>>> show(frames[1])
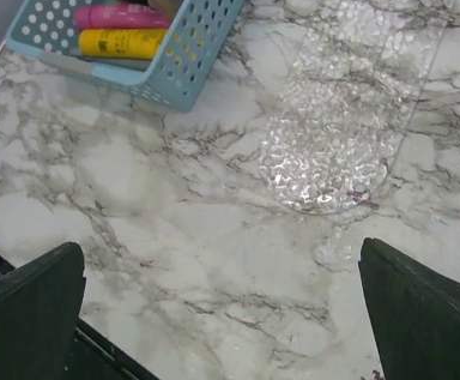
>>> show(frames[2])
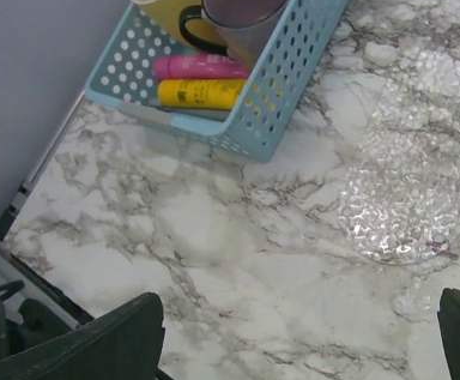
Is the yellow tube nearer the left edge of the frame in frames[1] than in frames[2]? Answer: yes
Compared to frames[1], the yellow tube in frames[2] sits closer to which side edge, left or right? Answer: right
